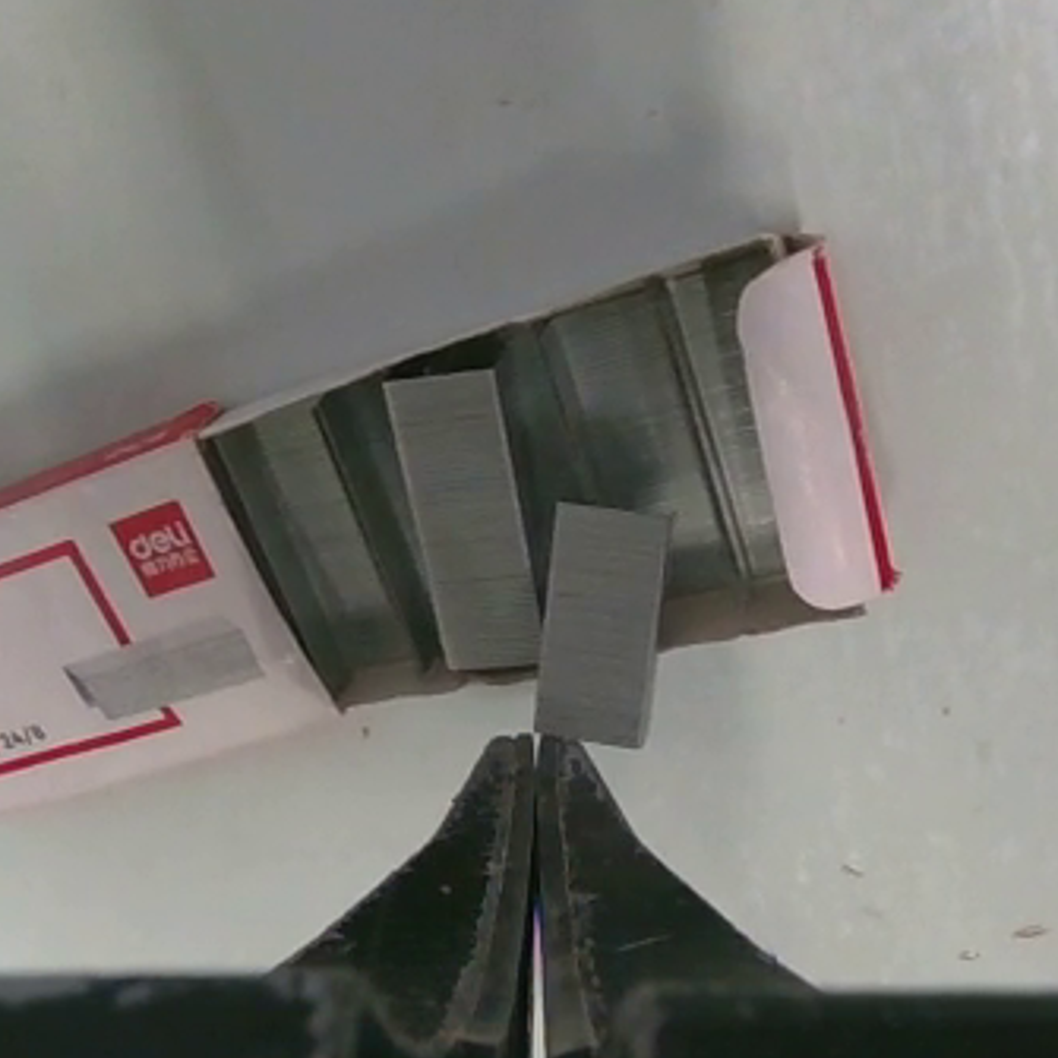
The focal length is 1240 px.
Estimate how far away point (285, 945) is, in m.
0.186
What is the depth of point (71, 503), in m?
0.142
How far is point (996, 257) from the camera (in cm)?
12.2
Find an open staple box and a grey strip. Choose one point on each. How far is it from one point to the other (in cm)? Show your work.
Open staple box: pixel (61, 652), depth ≈ 15.1 cm
Grey strip: pixel (604, 620), depth ≈ 13.7 cm
Difference across the image ≈ 6.6 cm
Depth difference = 15.1 − 13.7 = 1.4 cm
Total distance = √(difference across the image² + depth difference²) = √(6.6² + 1.4²) = 6.7 cm
